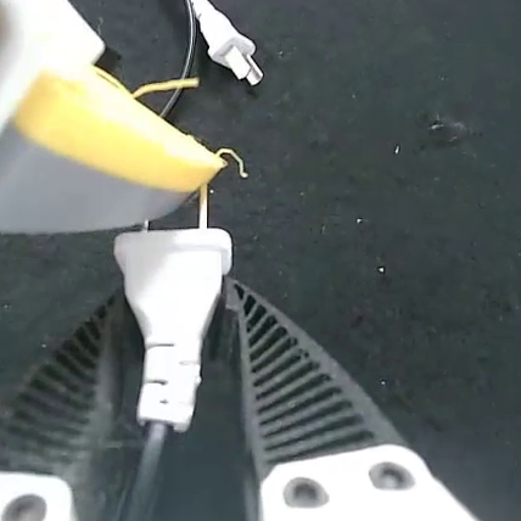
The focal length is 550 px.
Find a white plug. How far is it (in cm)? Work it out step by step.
Location: (231, 50)
Endpoints: (193, 13), (262, 78)
Apparent size = sqrt((262 - 193)^2 + (78 - 13)^2) = 95 px
Physical size ≈ 4.3 cm
Depth = focal length * physical size / apparent size = 550 * 4.3 / 95 = 24.9 cm
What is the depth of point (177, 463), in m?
0.173
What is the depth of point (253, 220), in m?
0.219
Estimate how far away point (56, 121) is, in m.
0.069
